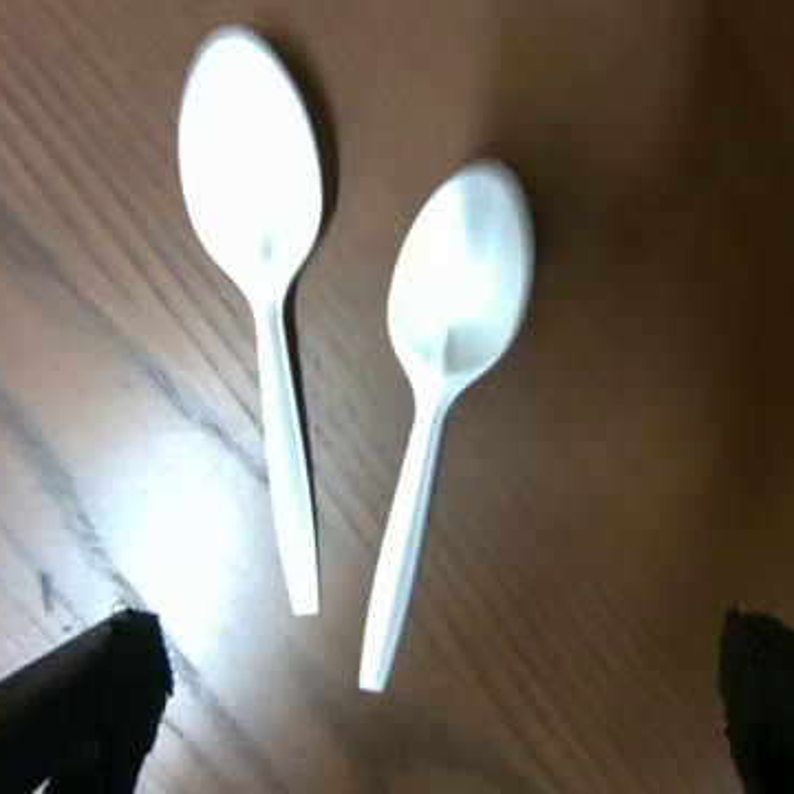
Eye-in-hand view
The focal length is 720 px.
Calculate the gripper-frame translation, excluding approach, that aligns the gripper with the spoon at (462, 279). (Unit: mm) Just the number. Positive means left and down.
=> (-8, -13)
The spoon at (462, 279) — how far ahead of the fingertips along the approach axis in mm? Just the number.
=> 127
